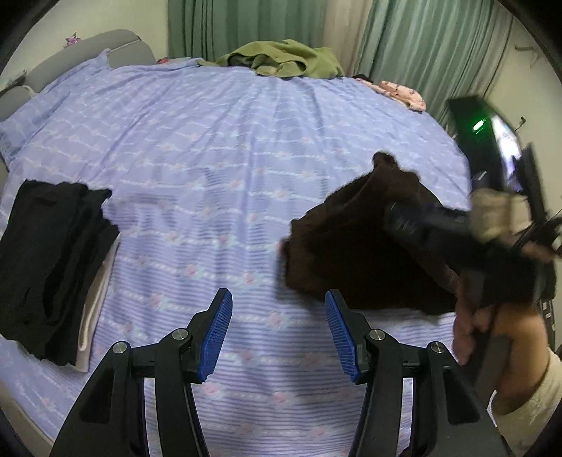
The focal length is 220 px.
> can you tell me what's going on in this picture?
a black gripper with blue fingertips is pointed at a bed with some clothes or cloth on it, and a person's hand is holding a black device on the right.
> Say the depth of the green garment at pixel column 288, row 61. Roughly is fine.
0.74 m.
> Give me the range from the camera to the lilac flowered sheet at pixel column 218, row 148. Roughly is fine.
0.39 m.
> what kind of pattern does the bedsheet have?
stripes with small flowers
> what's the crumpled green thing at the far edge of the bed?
it's a piece of green cloth, maybe a garment.
> Distance from camera to the point at column 351, row 332: does it exceed 0.1 m?
Nope.
